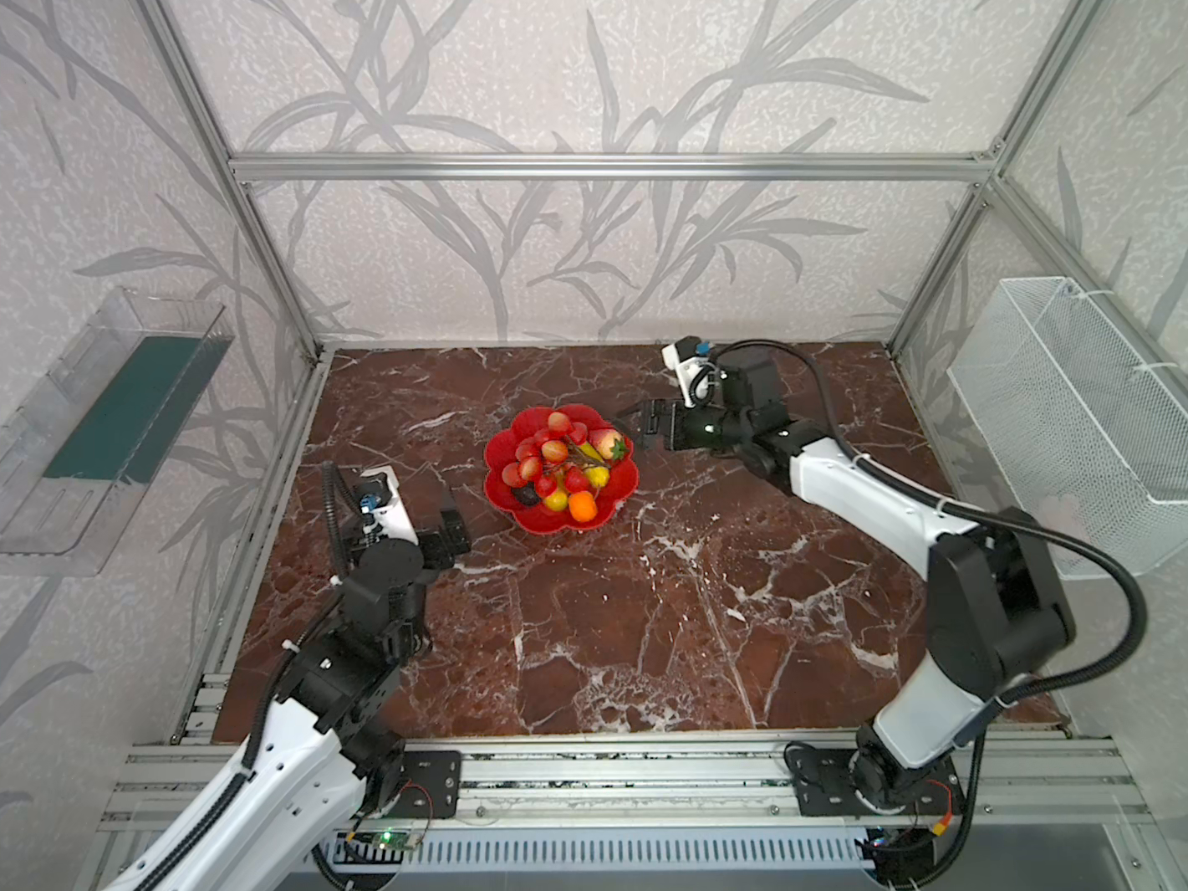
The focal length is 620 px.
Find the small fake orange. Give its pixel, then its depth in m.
(582, 504), 0.957 m
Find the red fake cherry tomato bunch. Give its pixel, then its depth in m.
(545, 462), 0.955 m
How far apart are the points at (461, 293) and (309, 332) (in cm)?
32.5
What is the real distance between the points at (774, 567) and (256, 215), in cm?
100.7
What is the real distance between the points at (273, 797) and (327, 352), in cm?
90.5
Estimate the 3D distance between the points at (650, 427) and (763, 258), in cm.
52.6
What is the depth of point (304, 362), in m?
1.25
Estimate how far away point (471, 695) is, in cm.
82.4
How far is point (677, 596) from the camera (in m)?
0.92
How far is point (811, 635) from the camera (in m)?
0.88
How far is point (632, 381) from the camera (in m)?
1.18
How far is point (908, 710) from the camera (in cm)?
61.0
